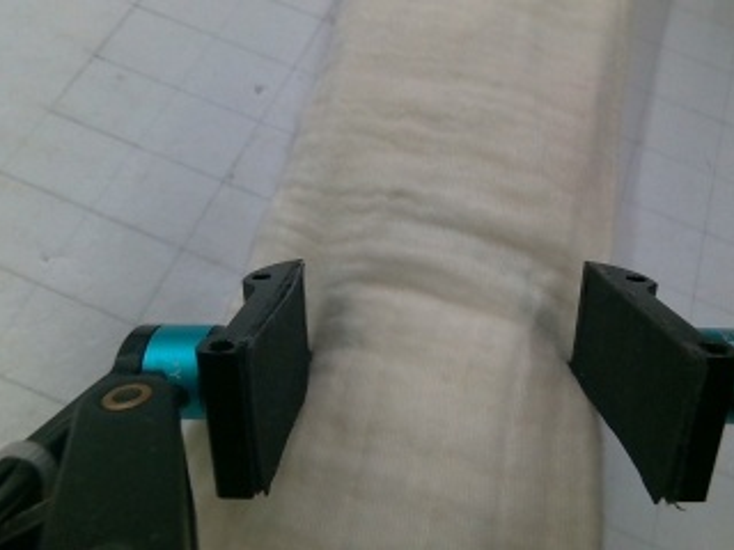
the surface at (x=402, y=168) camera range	128 millimetres
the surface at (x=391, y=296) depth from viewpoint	116 millimetres
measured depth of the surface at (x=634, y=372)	74 millimetres
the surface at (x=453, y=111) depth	136 millimetres
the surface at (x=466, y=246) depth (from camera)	121 millimetres
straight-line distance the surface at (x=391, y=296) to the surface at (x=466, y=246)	23 millimetres
